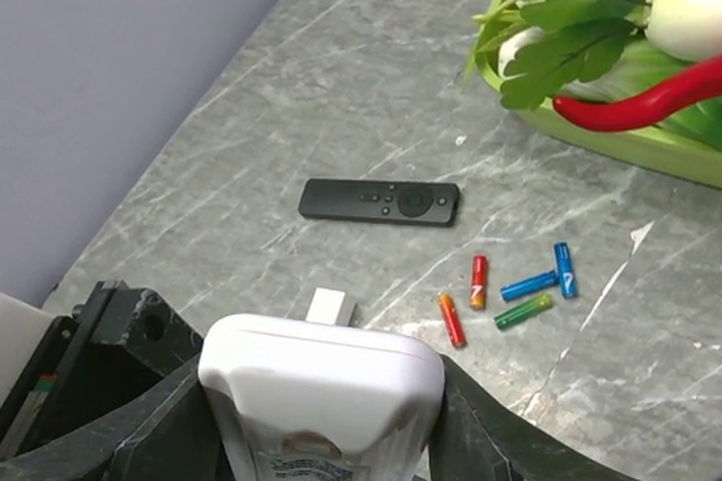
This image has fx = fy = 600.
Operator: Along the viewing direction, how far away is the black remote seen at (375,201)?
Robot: It's 0.532m away.
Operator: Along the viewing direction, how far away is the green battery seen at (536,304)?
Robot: It's 0.444m away.
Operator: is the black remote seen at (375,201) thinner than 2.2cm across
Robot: no
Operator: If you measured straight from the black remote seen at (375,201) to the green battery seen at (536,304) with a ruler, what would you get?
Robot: 0.171m
